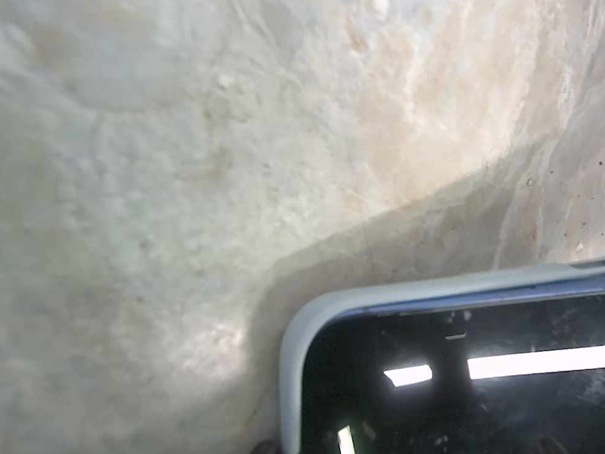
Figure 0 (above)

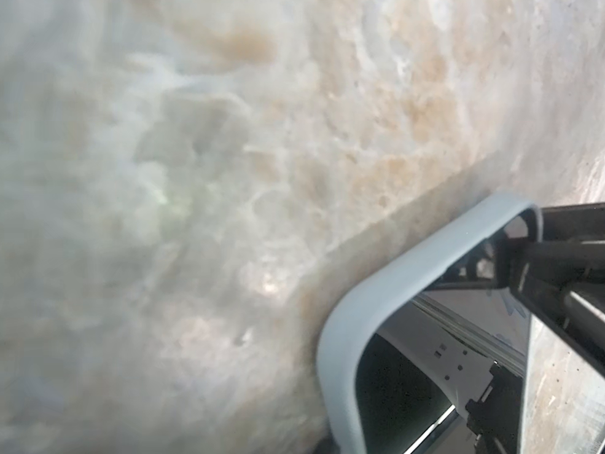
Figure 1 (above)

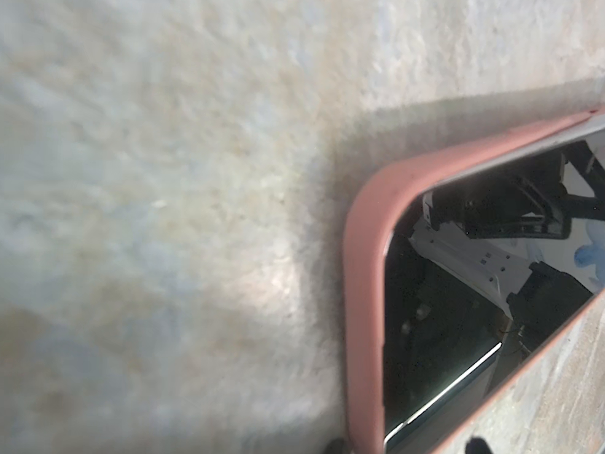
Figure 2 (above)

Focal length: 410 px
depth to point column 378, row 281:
7.2 centimeters
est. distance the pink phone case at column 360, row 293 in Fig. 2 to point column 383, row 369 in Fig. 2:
1.6 centimeters
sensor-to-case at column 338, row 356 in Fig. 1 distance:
8.2 centimeters
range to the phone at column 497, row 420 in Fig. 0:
10.2 centimeters
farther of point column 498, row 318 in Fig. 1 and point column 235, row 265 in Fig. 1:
point column 498, row 318 in Fig. 1
